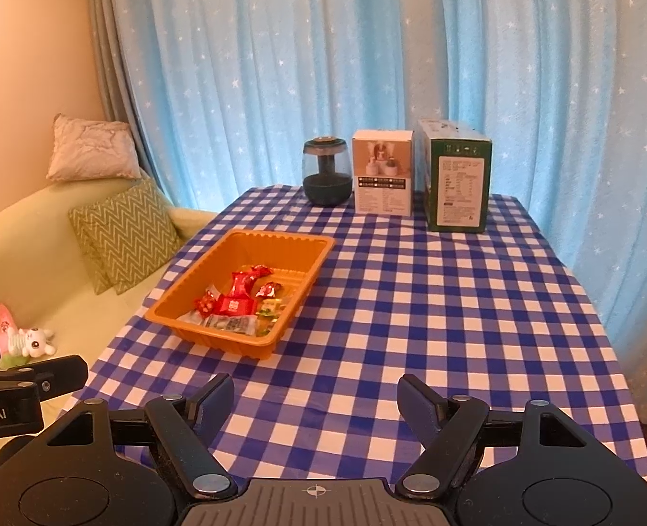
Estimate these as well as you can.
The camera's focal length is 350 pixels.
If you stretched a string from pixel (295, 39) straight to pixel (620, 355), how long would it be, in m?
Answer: 1.61 m
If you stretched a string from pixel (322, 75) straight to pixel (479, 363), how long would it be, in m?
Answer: 0.95 m
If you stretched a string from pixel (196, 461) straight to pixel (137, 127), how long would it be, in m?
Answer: 1.77 m
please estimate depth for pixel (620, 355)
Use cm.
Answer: 98 cm
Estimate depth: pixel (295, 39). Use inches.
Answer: 38 in
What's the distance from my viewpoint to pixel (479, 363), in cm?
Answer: 43 cm
